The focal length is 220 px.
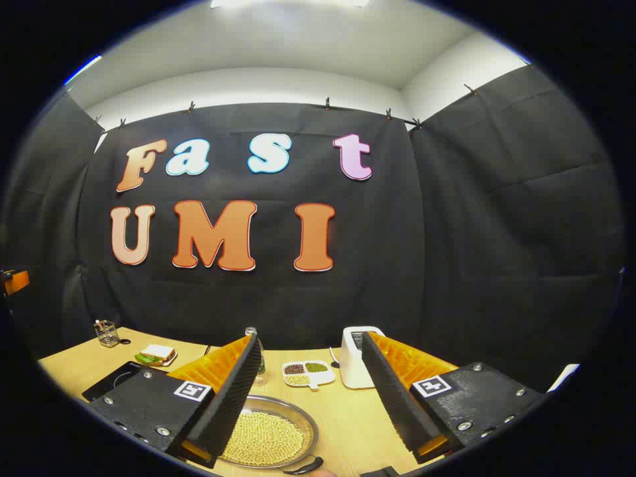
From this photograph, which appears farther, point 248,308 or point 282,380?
point 248,308

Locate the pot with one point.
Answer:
[269, 434]

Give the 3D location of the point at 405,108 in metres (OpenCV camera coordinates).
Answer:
(0.655, -1.077, 1.175)

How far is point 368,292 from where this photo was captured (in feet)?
2.741

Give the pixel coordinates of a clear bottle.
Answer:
(259,363)

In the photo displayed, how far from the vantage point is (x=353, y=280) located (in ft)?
2.732

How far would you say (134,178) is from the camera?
69.7cm

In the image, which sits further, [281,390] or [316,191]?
[316,191]

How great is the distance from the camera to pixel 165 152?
0.736 m

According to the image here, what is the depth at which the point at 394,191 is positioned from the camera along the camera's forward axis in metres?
0.903

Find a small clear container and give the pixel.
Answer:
(106, 333)

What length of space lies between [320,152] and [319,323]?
2.737 feet

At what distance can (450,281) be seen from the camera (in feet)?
2.361

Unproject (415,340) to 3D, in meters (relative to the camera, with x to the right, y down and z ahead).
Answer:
(0.451, 0.514, 0.780)

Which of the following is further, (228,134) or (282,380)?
(228,134)

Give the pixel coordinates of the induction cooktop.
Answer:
(113,381)

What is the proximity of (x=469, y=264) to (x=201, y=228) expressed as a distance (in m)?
1.045

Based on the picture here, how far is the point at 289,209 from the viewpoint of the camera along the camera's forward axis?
0.822 metres

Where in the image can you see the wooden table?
(345, 424)

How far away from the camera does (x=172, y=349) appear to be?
49.2cm

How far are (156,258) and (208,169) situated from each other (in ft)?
1.563

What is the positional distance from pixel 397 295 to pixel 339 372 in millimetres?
467

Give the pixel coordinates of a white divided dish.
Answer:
(309,373)
